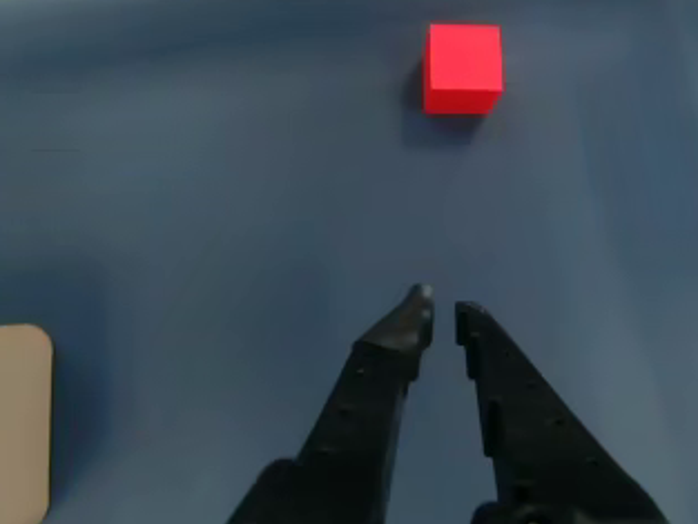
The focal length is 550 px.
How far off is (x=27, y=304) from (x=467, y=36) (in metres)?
0.212

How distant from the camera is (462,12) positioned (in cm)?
25.0

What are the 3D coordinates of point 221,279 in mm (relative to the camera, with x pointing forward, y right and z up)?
(245, -52, -6)

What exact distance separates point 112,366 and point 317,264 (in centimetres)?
9.0

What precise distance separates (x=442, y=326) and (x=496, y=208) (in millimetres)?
59

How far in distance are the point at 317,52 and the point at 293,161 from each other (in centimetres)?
5.4

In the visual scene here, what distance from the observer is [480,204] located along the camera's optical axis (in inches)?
9.70

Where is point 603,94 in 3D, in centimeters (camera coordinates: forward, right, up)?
(24.9, 12.5, 8.2)

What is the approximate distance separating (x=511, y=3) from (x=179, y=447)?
24.7cm

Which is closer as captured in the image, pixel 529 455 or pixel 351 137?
pixel 529 455

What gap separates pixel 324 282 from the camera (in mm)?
244

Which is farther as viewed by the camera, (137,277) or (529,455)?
(137,277)

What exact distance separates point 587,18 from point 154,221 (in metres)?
0.226

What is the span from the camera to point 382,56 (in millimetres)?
249

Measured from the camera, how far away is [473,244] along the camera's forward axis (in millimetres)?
245

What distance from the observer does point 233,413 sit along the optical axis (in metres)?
0.241

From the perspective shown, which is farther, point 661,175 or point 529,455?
point 661,175

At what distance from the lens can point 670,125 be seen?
24.8 centimetres

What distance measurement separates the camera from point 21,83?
0.810 ft

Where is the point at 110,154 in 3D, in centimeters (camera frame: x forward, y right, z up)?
(24.4, -10.0, 4.7)

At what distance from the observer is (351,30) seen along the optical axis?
249mm
